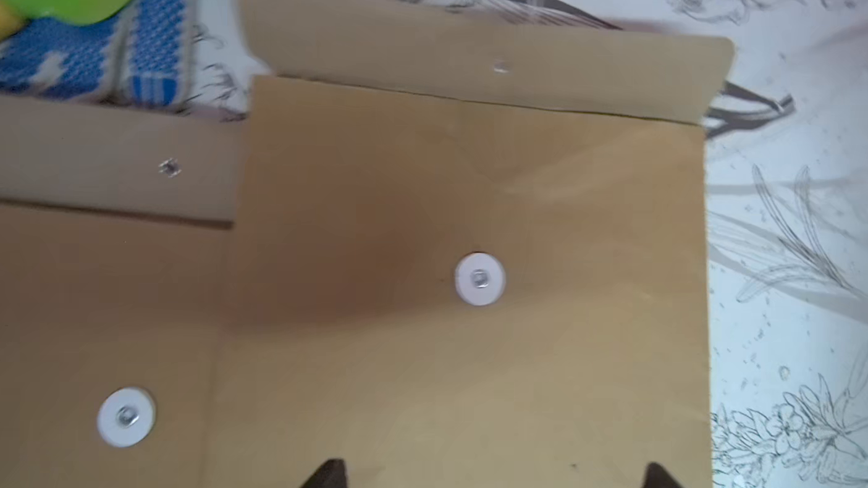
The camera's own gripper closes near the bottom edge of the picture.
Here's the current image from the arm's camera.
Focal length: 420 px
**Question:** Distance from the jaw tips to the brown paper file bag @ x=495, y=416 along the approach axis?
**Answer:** 87 mm

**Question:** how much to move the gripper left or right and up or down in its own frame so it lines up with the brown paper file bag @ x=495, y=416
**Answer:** right 1 mm, down 73 mm

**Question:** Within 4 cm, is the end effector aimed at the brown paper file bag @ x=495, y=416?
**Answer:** no

